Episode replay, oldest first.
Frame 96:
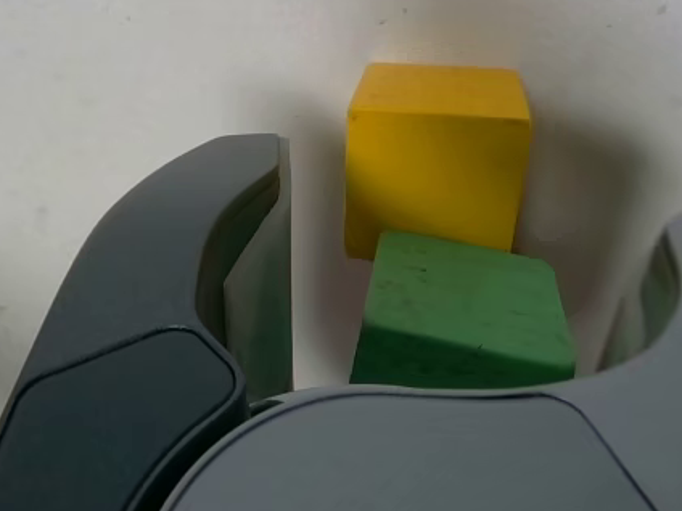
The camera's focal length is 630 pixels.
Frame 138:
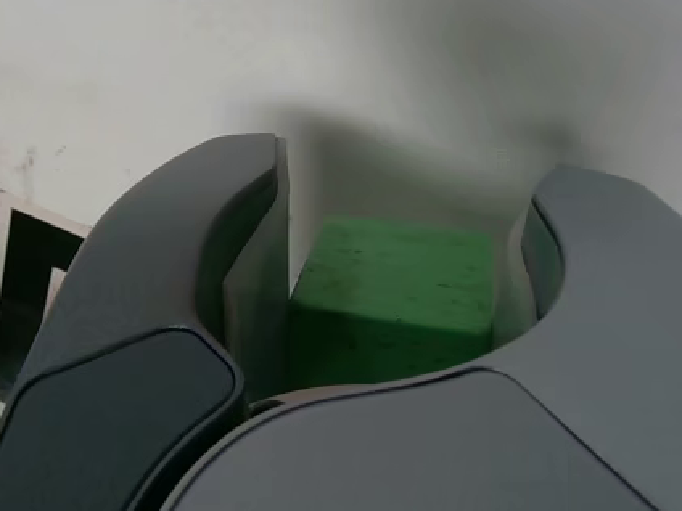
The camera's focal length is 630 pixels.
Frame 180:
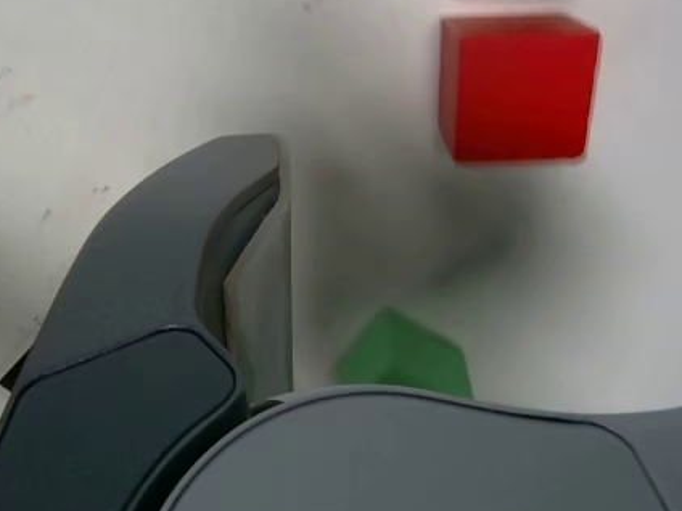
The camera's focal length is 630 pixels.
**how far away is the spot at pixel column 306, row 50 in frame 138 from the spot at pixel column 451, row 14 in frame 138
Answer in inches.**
The direct distance between the spot at pixel column 451, row 14 in frame 138 and the spot at pixel column 306, row 50 in frame 138 works out to 1.4 in.

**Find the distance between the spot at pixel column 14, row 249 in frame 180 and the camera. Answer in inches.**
Seen from the camera, the spot at pixel column 14, row 249 in frame 180 lies at a depth of 10.5 in.

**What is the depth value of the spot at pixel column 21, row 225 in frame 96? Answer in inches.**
Measured from the camera, the spot at pixel column 21, row 225 in frame 96 is 8.8 in away.

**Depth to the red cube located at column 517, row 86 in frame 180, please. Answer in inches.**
The depth of the red cube located at column 517, row 86 in frame 180 is 7.7 in.

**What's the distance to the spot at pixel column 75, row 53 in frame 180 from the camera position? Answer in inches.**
Looking through the camera, the spot at pixel column 75, row 53 in frame 180 is about 8.8 in away.

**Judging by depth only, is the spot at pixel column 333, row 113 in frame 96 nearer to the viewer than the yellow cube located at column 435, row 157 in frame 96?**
nope

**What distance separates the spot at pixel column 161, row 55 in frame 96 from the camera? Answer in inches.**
The distance between the lens and the spot at pixel column 161, row 55 in frame 96 is 7.1 in.

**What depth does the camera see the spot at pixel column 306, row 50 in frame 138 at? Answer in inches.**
The spot at pixel column 306, row 50 in frame 138 sits 6.3 in from the camera.

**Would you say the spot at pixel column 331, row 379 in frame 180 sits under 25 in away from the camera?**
yep

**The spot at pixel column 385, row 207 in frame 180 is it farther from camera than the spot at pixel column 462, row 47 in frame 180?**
yep

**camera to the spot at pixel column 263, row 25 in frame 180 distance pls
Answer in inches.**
Looking through the camera, the spot at pixel column 263, row 25 in frame 180 is about 8.6 in away.

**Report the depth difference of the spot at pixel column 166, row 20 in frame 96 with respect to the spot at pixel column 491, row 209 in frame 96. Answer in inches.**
The distance from the camera to the spot at pixel column 166, row 20 in frame 96 exceeds that to the spot at pixel column 491, row 209 in frame 96 by 1.1 in.

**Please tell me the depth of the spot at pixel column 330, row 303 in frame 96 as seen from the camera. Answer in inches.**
Relative to the camera, the spot at pixel column 330, row 303 in frame 96 sits at a depth of 8.6 in.

